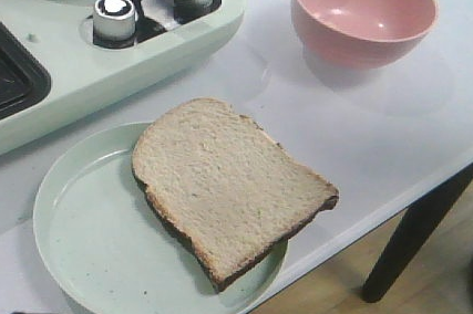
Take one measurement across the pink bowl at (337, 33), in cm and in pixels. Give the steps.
True span: about 12.1 cm
Opposite edges: (295, 28), (429, 28)
Span in pixels = 429 - 295 = 134 px
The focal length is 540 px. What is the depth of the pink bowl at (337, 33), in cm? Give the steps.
Distance = focal length * true span / span in pixels = 540 * 12.1 / 134 = 48.8 cm
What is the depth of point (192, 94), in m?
0.502
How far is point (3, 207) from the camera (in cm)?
41.2
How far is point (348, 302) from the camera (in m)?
1.285
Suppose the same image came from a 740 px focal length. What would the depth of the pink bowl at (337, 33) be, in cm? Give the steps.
Distance = focal length * true span / span in pixels = 740 * 12.1 / 134 = 66.8 cm
